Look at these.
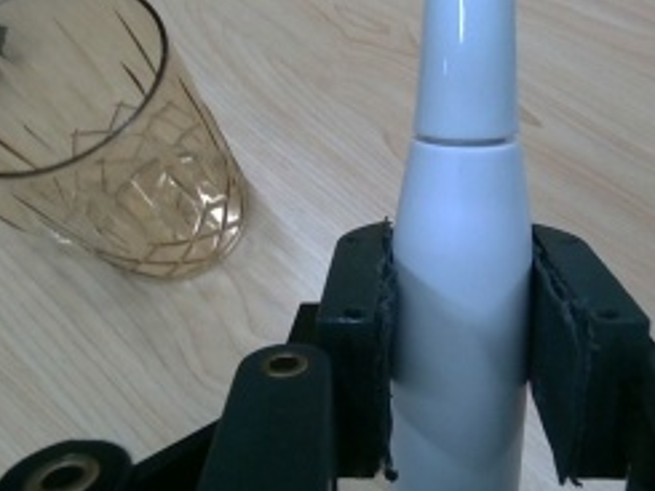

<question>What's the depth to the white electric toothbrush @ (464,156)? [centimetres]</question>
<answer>Approximately 8.3cm</answer>
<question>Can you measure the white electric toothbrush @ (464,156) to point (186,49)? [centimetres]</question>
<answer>Approximately 27.4cm</answer>
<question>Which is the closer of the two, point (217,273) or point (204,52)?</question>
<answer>Point (217,273)</answer>
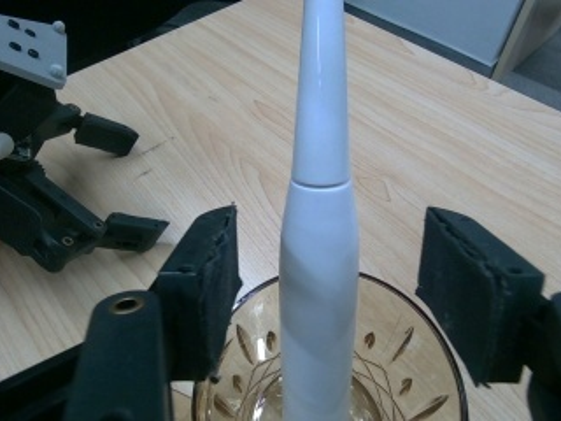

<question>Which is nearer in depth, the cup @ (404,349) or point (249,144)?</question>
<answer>The cup @ (404,349)</answer>
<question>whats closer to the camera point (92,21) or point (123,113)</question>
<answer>Point (123,113)</answer>
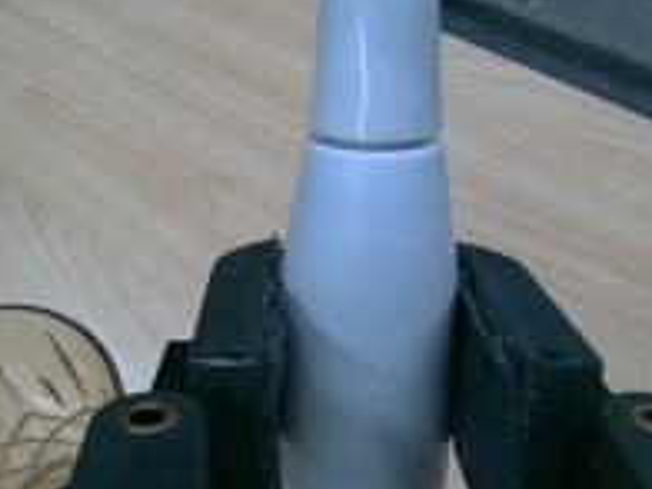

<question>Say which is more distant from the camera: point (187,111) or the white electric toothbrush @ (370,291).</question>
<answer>Point (187,111)</answer>
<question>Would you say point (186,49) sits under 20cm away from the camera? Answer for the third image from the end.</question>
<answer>No</answer>
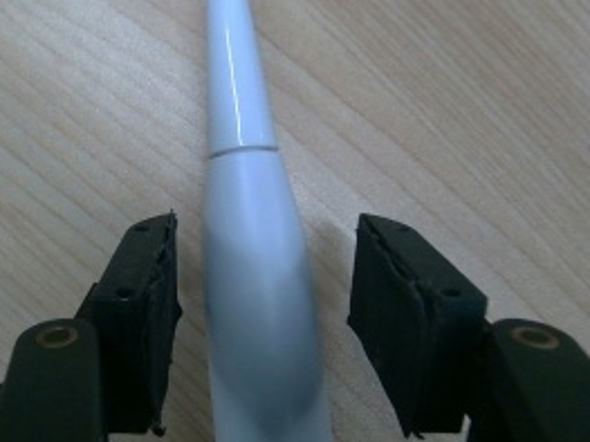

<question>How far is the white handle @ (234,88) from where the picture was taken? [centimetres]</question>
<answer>Approximately 10.8cm</answer>
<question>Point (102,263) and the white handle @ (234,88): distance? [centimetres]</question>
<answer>Approximately 5.2cm</answer>
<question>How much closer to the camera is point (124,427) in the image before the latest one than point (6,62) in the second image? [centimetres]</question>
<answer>9.8cm</answer>
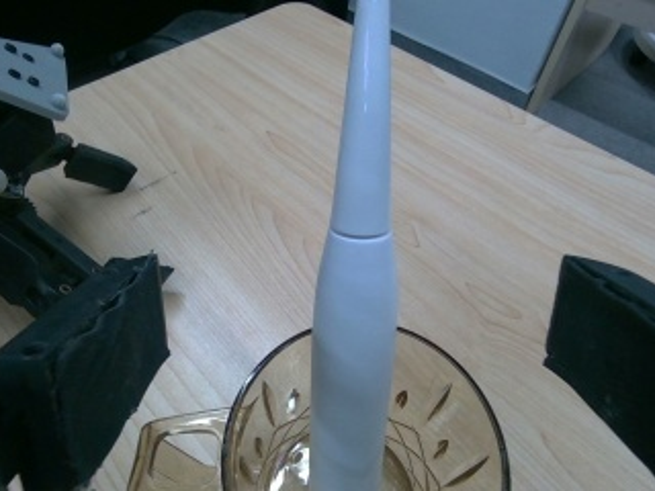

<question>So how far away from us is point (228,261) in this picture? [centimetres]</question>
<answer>Approximately 27.6cm</answer>
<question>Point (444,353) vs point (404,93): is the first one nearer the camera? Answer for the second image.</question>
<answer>Yes</answer>
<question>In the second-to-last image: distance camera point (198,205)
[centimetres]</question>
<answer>Approximately 11.7cm</answer>
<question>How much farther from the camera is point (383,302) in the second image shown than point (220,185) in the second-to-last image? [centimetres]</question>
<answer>3.9cm</answer>
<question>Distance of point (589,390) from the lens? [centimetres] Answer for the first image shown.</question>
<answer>Approximately 7.3cm</answer>
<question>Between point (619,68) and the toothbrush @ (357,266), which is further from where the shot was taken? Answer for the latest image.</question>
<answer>Point (619,68)</answer>
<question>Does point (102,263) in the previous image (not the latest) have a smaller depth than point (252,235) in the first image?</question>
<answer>Yes</answer>
